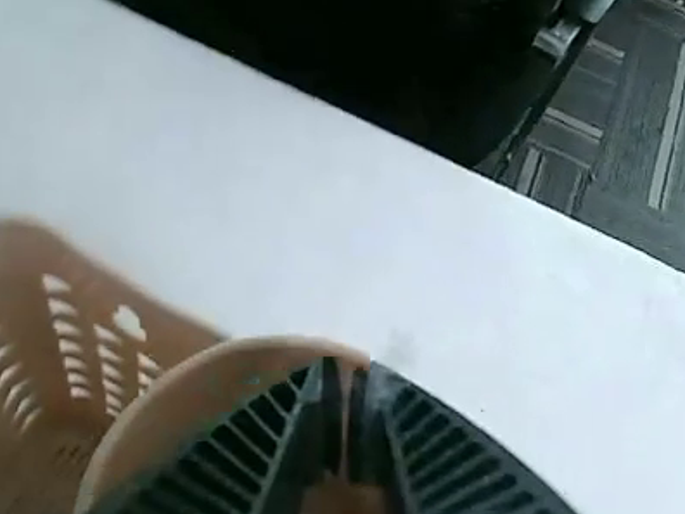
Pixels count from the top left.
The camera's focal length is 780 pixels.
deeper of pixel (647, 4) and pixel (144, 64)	pixel (647, 4)
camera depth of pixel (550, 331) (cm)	40.7
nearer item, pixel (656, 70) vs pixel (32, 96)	pixel (32, 96)
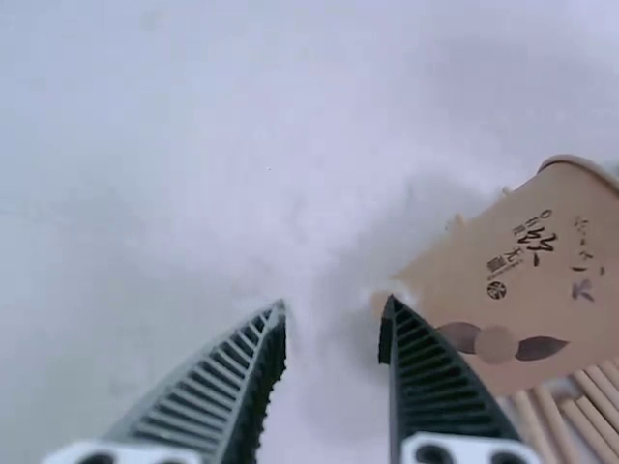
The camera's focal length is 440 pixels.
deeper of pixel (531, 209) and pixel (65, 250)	pixel (65, 250)
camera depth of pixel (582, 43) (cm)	21.7
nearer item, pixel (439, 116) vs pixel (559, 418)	pixel (559, 418)
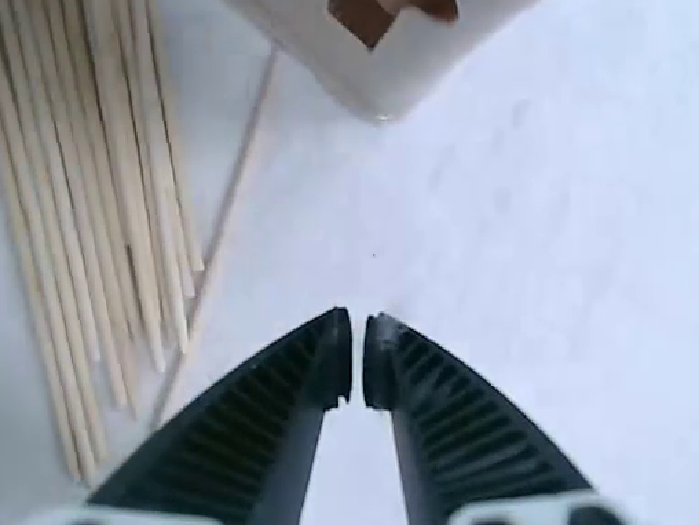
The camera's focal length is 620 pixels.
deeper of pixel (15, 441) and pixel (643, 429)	pixel (643, 429)
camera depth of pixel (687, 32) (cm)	30.7
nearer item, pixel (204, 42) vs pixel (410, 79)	pixel (410, 79)
